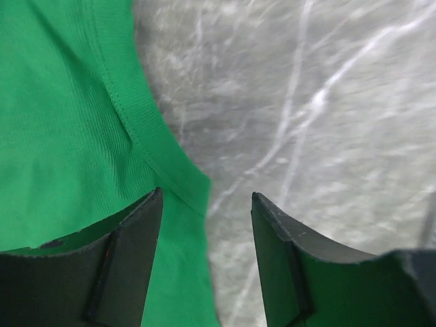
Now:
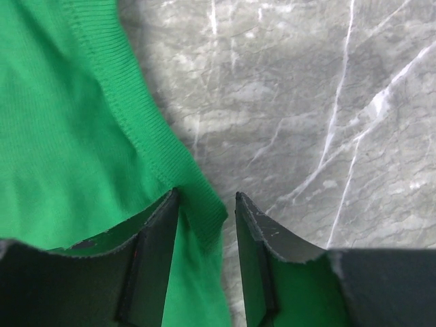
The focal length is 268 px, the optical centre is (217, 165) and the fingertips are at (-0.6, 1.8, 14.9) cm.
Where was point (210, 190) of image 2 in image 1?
[196, 170]
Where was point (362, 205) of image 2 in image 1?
[304, 175]
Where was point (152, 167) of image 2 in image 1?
[147, 155]
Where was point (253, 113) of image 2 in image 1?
[228, 105]
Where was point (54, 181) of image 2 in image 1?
[67, 167]
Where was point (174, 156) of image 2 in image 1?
[164, 145]
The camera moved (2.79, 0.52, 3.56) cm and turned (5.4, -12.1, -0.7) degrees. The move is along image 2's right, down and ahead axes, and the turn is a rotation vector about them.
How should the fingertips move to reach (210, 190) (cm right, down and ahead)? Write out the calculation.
Match in image 1: (196, 170)
Lens distortion: small
Without the rotation = (196, 170) rotated by (-5.4, 12.1, 0.7) degrees = (253, 196)
Parallax in x = 253 − 210 = 43 px
Pixels from centre = 253 − 217 = 36 px
Depth = (focal length × move right − pixels from centre × move ahead) ÷ parallax = (268 × 2.79 − 36 × 3.56) ÷ 43 = (747.72 − 128.16) ÷ 43 = 619.56 ÷ 43 = 14.4 cm
Right of the camera = (x − centre x) × depth ÷ focal length = (210 − 217) × 14.4 ÷ 268 = -0.4 cm
Down from the camera = (y − centre y) × depth ÷ focal length = (190 − 165) × 14.4 ÷ 268 = 1.3 cm
From the fingertips = (right, down, depth) − fingertips = (-0.4, 1.3, 14.4) − (-0.6, 1.8, 14.9) = (0.2, -0.5, -0.5) cm
Would the fingertips close on that exact spot? yes
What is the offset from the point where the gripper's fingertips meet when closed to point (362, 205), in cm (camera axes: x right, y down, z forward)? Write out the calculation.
Match in image 1: (304, 175)
Lens distortion: small
Without the rotation = (304, 175) rotated by (-5.4, 12.1, 0.7) degrees = (373, 204)
Parallax in x = 373 − 362 = 11 px
Pixels from centre = 373 − 217 = 156 px
Depth = (focal length × move right − pixels from centre × move ahead) ÷ parallax = (268 × 2.79 − 156 × 3.56) ÷ 11 = (747.72 − 555.36) ÷ 11 = 192.36 ÷ 11 = 17.5 cm
Right of the camera ≈ 9.6 cm
Down from the camera ≈ 2.7 cm
From the fingertips = (right, down, depth) − fingertips = (9.6, 2.7, 17.5) − (-0.6, 1.8, 14.9) = (10.2, 0.9, 2.6) cm
Would the fingertips close on that exact spot? no
